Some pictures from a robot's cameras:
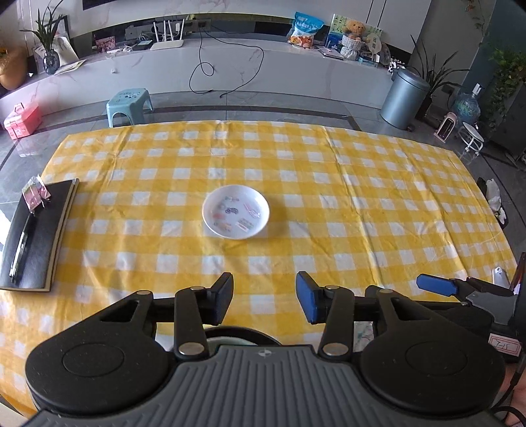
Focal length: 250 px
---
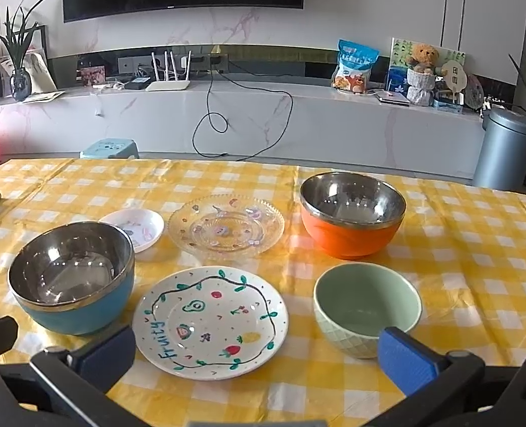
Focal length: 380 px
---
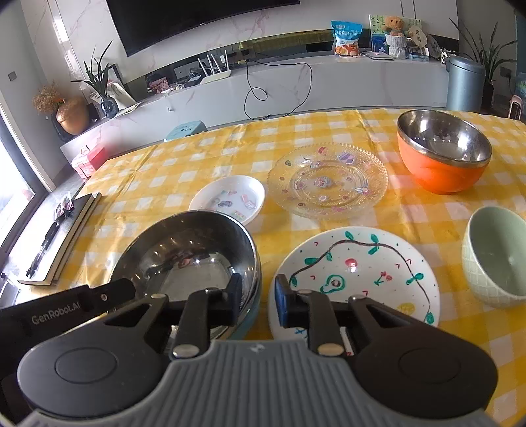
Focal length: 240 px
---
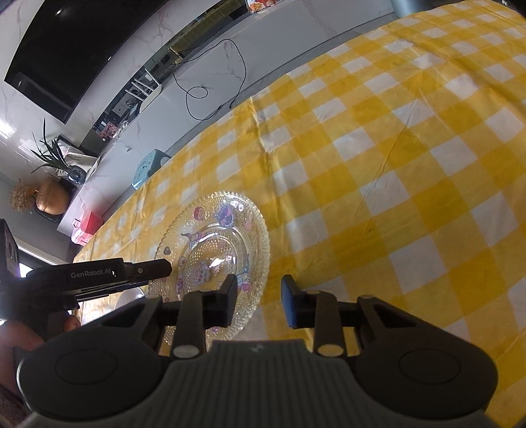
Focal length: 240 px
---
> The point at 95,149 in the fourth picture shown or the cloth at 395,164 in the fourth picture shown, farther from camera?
the point at 95,149 in the fourth picture shown
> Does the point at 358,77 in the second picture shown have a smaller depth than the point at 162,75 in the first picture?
nope
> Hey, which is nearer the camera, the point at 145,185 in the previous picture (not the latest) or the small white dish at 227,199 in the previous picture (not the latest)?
the small white dish at 227,199 in the previous picture (not the latest)
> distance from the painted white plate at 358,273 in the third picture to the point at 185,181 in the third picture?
11.4 in
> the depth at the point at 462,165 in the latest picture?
4.9 in
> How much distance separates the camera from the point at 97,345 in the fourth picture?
2.0 in
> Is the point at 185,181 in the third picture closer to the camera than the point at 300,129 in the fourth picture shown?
nope
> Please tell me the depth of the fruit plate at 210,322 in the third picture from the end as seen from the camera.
13.5 in
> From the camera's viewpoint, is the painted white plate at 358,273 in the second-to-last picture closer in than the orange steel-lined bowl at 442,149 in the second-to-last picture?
yep
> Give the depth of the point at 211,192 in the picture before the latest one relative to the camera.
12.7 in
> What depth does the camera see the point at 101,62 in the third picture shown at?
51.7 in
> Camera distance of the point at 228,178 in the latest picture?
10.1 in
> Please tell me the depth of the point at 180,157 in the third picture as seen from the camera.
17.4 in
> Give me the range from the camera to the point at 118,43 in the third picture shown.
47.9 in
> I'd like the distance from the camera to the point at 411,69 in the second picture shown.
62.3 in
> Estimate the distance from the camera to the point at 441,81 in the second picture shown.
62.3 in
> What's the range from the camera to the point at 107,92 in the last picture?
48.5 in
